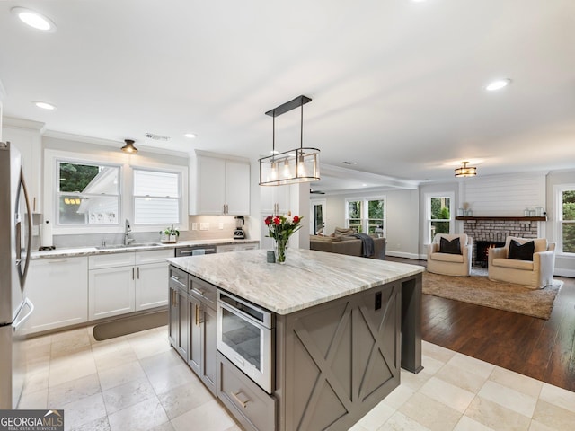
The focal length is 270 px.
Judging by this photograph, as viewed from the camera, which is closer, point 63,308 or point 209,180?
point 63,308

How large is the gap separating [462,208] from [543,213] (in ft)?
5.40

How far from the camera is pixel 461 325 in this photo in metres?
3.42

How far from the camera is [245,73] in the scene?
2.04m

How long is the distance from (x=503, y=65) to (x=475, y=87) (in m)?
0.33

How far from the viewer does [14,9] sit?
1413 mm

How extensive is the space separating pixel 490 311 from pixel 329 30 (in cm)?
430

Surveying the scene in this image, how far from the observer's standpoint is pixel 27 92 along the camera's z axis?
2363 mm

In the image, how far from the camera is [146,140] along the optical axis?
12.8 ft

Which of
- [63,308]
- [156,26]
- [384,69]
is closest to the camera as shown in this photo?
[156,26]

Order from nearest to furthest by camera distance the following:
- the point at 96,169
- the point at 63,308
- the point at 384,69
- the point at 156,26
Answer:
the point at 156,26, the point at 384,69, the point at 63,308, the point at 96,169

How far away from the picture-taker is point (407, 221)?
8.66 metres

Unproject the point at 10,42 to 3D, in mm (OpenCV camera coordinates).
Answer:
(-1692, -1056, 1673)

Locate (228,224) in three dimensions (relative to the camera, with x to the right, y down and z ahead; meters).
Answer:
(-1.12, 0.16, 5.21)

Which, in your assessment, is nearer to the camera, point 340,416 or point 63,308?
point 340,416

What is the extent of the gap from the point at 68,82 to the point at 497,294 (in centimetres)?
631

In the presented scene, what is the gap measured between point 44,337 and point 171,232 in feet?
6.25

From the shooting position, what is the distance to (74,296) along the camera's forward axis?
10.7 feet

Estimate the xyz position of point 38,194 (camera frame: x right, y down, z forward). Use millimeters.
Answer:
(-2997, -254, 3295)

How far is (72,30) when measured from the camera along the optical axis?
1.57 meters

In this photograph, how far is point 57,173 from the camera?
363cm

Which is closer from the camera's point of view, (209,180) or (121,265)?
(121,265)

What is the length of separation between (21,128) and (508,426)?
17.2 ft
